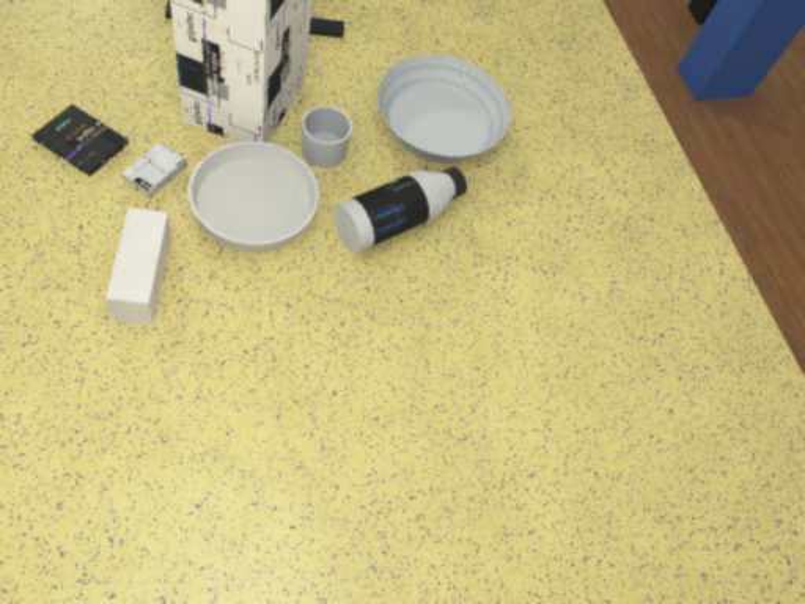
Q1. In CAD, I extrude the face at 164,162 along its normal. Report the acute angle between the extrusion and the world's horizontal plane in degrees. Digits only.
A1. 89

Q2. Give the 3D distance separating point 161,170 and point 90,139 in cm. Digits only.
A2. 8.0

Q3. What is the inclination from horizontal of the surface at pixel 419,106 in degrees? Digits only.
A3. 0

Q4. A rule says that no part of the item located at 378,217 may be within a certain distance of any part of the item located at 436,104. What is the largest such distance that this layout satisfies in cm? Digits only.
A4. 1.3

